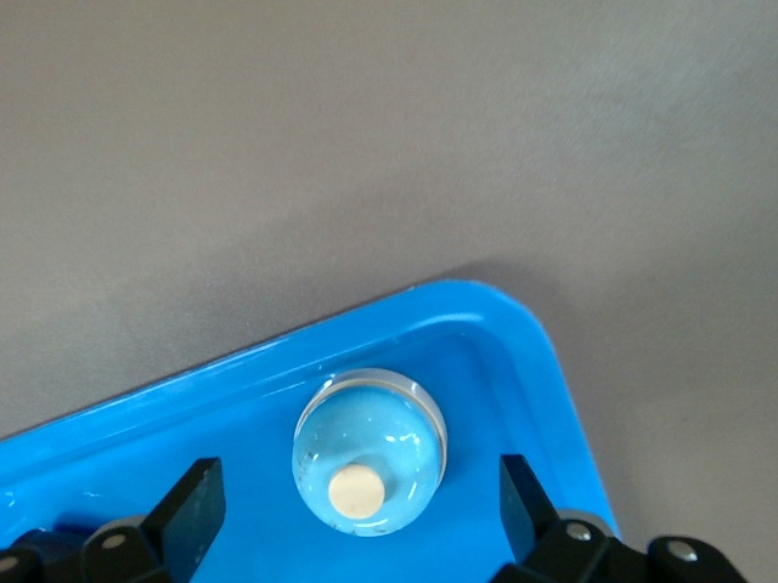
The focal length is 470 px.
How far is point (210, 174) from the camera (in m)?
0.203
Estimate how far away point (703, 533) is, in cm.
20.0
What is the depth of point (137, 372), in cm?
22.1
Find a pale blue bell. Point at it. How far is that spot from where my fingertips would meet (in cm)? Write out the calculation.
Where the fingertips would meet: pixel (360, 464), depth ≈ 16.4 cm
Pale blue bell: pixel (368, 452), depth ≈ 17.0 cm
Forward = object depth - fingertip depth = 17.0 - 16.4 = 0.6 cm
Right of the fingertips ≈ 0.2 cm
Down from the fingertips ≈ -0.2 cm
Distance = √(forward² + right² + down²) = √(0.6² + 0.2² + (-0.2)²) = 0.7 cm
